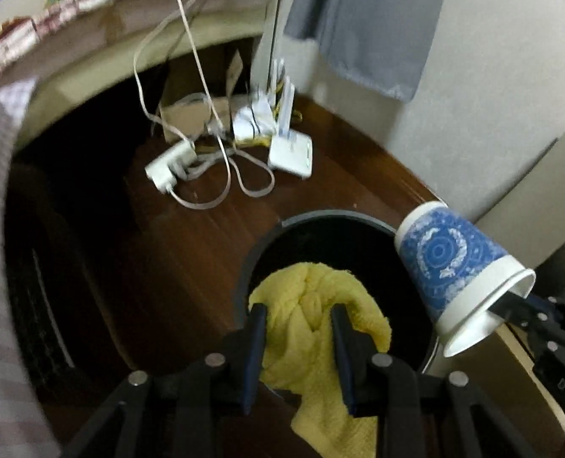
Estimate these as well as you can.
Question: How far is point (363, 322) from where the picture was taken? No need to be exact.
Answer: Maybe 105 mm.

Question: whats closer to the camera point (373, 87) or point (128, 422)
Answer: I'd say point (128, 422).

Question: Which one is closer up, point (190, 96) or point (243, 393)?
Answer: Point (243, 393), I think.

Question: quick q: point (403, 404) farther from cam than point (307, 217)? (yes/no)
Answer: no

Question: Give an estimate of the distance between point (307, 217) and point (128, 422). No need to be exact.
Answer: About 280 mm, straight-line.

